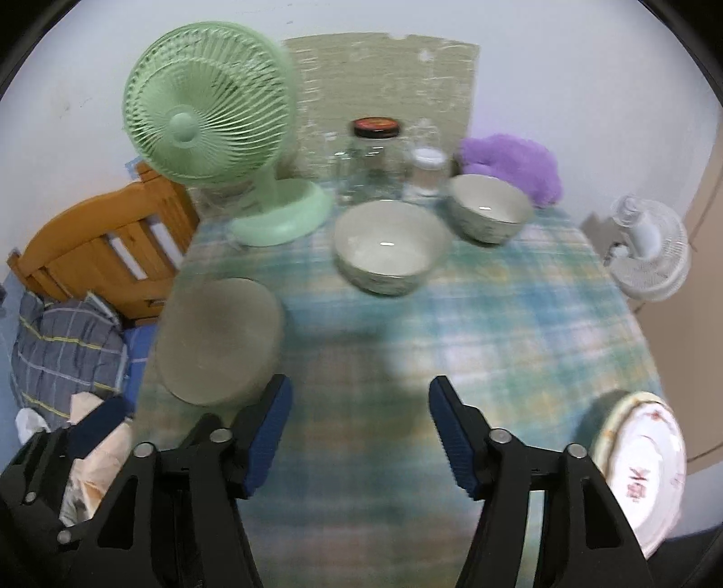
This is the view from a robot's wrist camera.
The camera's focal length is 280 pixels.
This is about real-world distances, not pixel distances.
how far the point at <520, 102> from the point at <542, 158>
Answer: 11.6 centimeters
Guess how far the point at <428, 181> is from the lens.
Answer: 41.3 centimeters
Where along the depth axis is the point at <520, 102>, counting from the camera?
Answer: 34.2 centimeters
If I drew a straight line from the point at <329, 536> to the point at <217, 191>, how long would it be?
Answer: 57.3 centimeters
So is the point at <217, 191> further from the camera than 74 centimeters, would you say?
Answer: no
